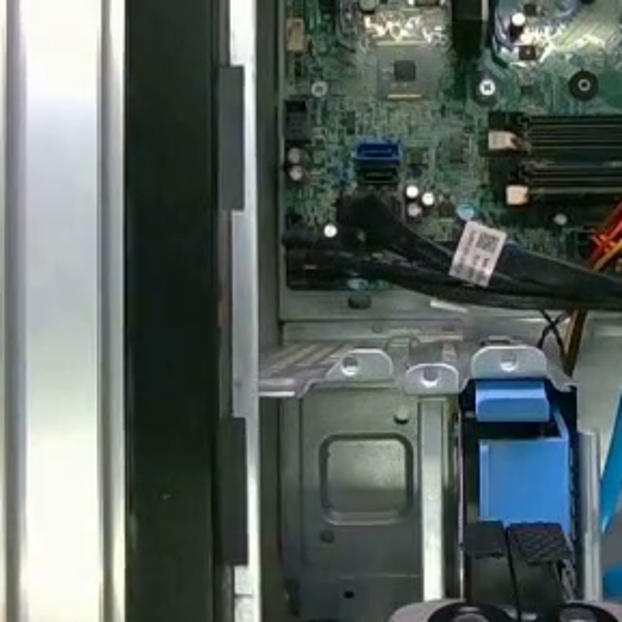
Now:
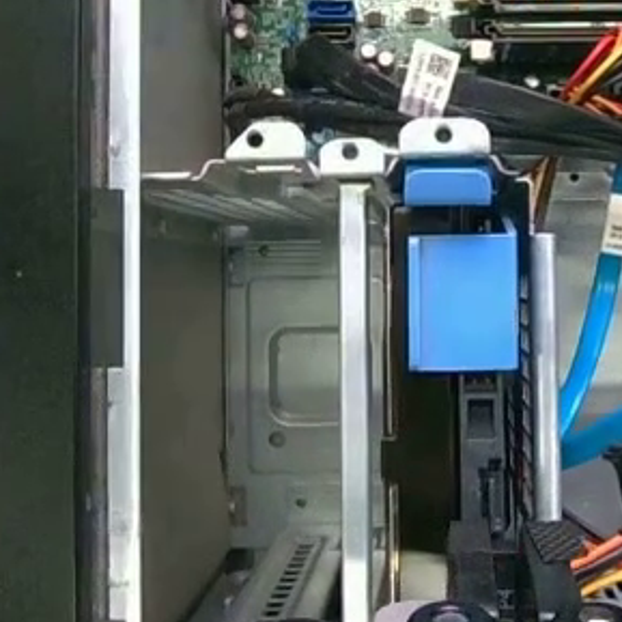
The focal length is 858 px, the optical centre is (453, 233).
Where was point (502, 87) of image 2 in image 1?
[542, 257]
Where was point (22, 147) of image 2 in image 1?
[166, 389]
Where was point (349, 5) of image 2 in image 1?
[394, 148]
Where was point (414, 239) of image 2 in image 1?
[484, 446]
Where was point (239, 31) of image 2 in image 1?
[295, 173]
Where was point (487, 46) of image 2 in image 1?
[521, 192]
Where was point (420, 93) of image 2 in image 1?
[470, 262]
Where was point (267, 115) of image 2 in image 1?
[327, 264]
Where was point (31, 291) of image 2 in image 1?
[174, 509]
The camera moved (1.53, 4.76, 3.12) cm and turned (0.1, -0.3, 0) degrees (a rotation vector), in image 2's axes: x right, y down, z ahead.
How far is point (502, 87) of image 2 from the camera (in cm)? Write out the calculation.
Match in image 1: (542, 257)
Lens distortion: small
Without the rotation = (542, 257) rotated by (-0.1, 0.3, 0) degrees = (547, 259)
Disparity in y = 259 - 87 = 172 px
Pixels from centre = 259 - 233 = 26 px
Depth = (focal length * move down - pixels from centre * move ahead) / disparity = (858 * 4.76 - 26 * 3.12) / 172 = (4084.08 - 81.12) / 172 = 4002.96 / 172 = 23.3 cm
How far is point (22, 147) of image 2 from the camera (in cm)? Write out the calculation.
Match in image 1: (166, 389)
Lens distortion: small
Without the rotation = (166, 389) rotated by (-0.1, 0.3, 0) degrees = (171, 390)
Disparity in y = 390 - 147 = 243 px
Pixels from centre = 390 - 233 = 157 px
Depth = (focal length * move down - pixels from centre * move ahead) / disparity = (858 * 4.76 - 157 * 3.12) / 243 = (4084.08 - 489.84) / 243 = 3594.24 / 243 = 14.8 cm
